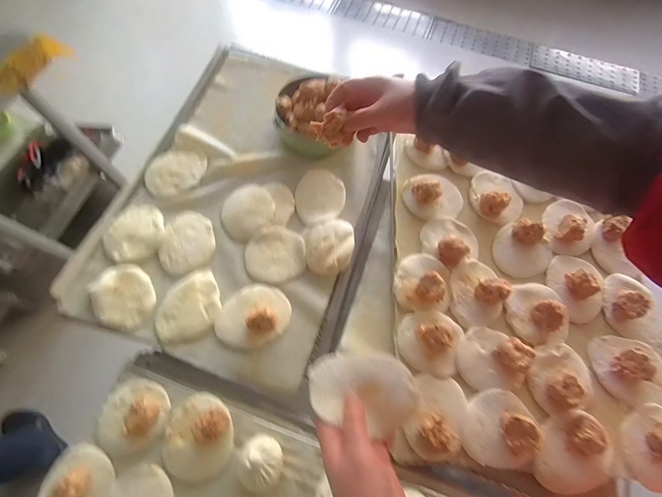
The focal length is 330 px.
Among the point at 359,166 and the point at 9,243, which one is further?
the point at 9,243

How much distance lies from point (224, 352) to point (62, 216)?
121.6 cm

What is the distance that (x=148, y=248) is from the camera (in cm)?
52.0

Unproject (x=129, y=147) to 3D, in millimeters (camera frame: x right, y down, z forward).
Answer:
(-750, -376, 1232)

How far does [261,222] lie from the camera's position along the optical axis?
0.538m

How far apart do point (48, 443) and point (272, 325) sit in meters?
1.151

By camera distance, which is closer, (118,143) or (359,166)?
(359,166)

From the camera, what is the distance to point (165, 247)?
525 millimetres

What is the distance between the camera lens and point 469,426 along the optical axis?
432 mm

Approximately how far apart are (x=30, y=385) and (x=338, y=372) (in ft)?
4.746

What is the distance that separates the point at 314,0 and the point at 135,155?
153.0 cm

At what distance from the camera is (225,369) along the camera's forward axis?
1.566 feet

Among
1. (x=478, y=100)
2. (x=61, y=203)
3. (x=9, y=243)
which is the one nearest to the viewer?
(x=478, y=100)

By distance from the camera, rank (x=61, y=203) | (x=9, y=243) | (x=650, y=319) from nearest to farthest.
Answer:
1. (x=650, y=319)
2. (x=9, y=243)
3. (x=61, y=203)

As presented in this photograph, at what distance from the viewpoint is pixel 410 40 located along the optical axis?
6.418ft

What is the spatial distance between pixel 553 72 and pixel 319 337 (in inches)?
85.67

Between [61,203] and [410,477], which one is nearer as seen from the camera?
[410,477]

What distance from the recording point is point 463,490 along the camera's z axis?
0.421 metres

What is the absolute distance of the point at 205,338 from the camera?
0.476 metres

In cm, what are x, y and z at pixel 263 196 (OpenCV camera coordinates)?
(-11.3, -8.8, 55.8)

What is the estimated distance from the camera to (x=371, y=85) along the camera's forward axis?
392 millimetres

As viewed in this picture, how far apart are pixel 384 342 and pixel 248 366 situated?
195 mm

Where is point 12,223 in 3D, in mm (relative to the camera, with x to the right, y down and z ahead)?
(-878, -69, 913)
